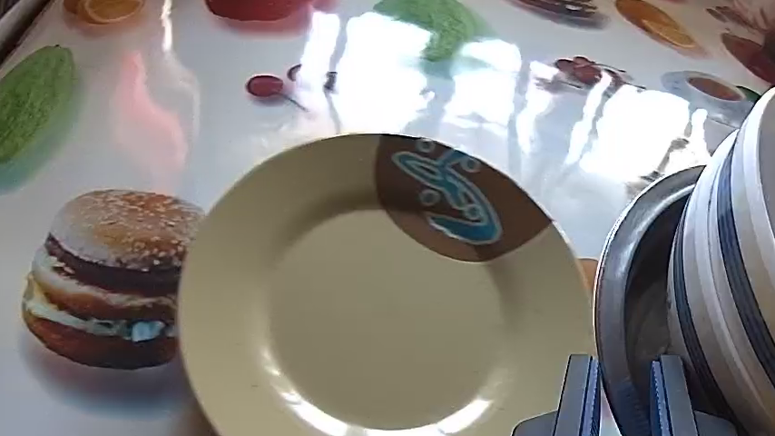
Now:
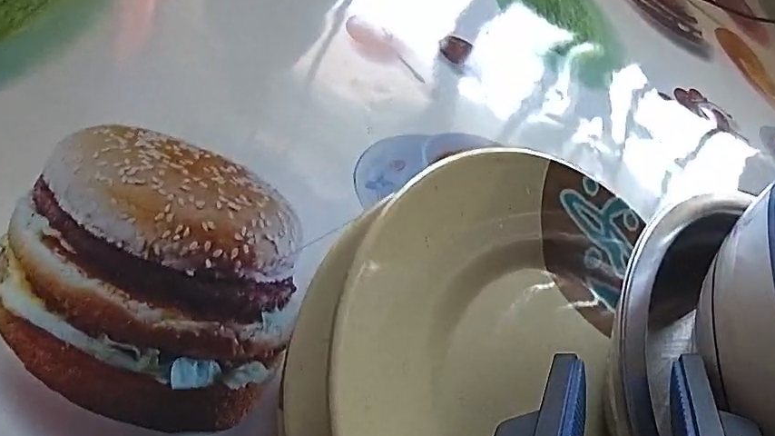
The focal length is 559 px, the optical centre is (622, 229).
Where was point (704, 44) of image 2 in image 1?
[598, 16]
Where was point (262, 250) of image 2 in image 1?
[189, 246]
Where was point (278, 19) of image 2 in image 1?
[196, 96]
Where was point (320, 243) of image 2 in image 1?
hidden
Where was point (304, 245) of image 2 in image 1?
hidden
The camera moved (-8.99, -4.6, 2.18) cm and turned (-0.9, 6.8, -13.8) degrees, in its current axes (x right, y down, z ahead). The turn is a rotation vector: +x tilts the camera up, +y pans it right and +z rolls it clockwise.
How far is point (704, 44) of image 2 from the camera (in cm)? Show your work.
Match in image 1: (598, 16)
Lens distortion: too large to triangulate
Depth by eye: about 40.7 cm
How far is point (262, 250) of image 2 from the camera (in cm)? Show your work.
Match in image 1: (189, 246)
Lens distortion: too large to triangulate
Depth by eye: about 13.3 cm
